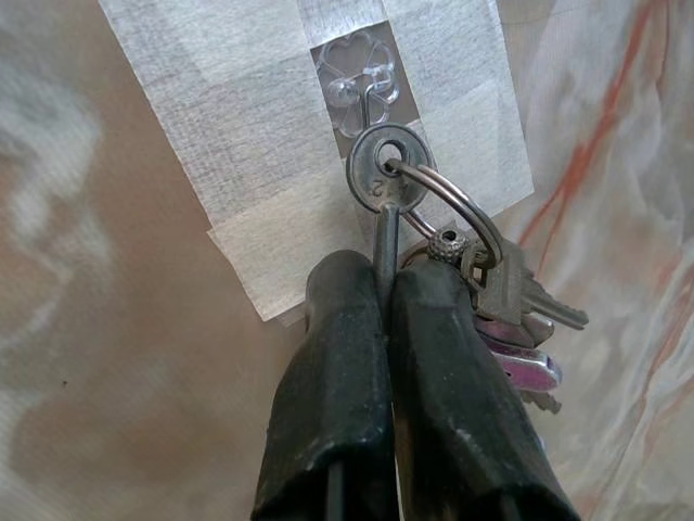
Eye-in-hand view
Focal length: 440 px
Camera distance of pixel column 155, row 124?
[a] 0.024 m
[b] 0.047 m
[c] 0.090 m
c
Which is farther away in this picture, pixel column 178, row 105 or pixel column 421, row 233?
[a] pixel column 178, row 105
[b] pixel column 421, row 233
b
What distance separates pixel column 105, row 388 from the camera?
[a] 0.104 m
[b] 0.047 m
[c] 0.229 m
a
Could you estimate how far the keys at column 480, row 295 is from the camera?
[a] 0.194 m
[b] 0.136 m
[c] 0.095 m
c
